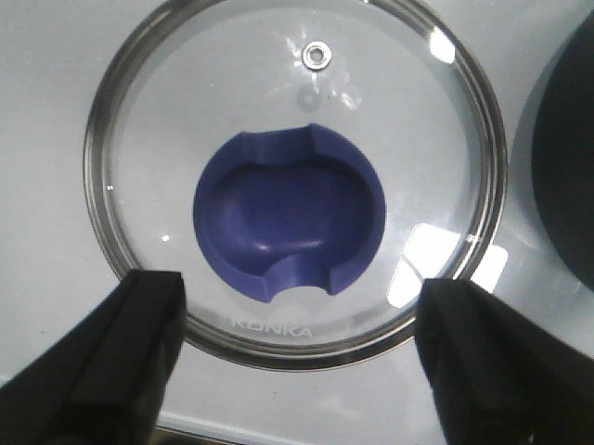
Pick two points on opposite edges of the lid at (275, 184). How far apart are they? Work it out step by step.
True span: about 17.5 cm
Opposite edges: (85, 184), (504, 184)
Span in the image = 504 - 85 = 419 px
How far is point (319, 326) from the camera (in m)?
0.215
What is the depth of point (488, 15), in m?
0.181
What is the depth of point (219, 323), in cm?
21.4
